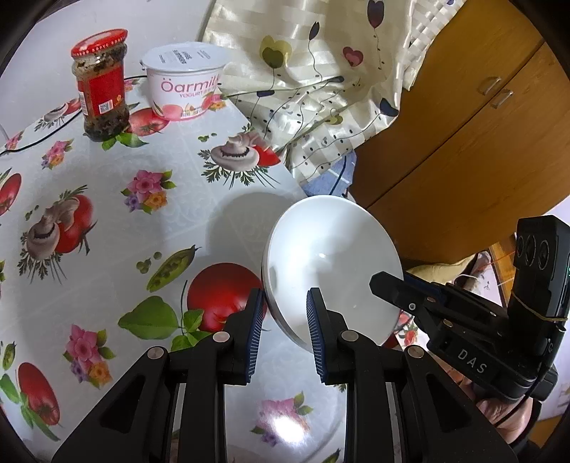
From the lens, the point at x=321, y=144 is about 40.7cm away.
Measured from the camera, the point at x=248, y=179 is 23.4cm away.
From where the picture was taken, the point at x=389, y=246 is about 16.7cm away.
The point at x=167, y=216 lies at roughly 18.4cm from the camera.
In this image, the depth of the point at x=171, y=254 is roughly 17.3cm.
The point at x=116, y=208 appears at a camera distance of 16.6cm.
